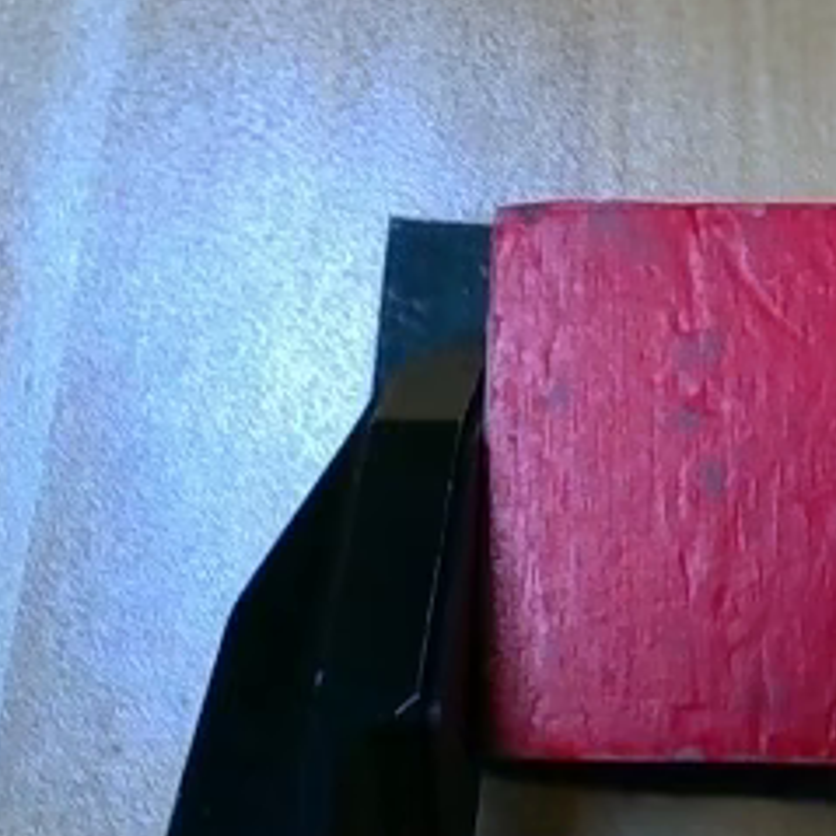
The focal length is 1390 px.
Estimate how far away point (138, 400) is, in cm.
14.2
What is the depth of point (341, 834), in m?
0.07
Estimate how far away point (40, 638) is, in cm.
13.5
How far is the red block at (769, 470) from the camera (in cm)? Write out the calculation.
True size ~ 4.1 cm
Edge pixels: (769, 204), (769, 764)
Size in the image = 764 - 204 = 560 px
Distance from the camera = focal length * true size / size in the image = 1390 * 4.1 / 560 = 10.2 cm
